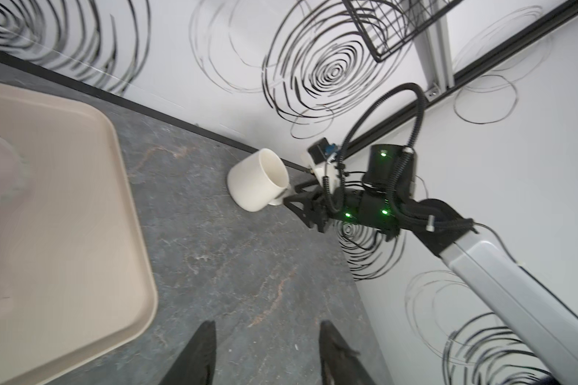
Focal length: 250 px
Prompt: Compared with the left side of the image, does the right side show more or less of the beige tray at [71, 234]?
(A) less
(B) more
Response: A

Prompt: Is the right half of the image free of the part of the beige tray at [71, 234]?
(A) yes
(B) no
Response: A

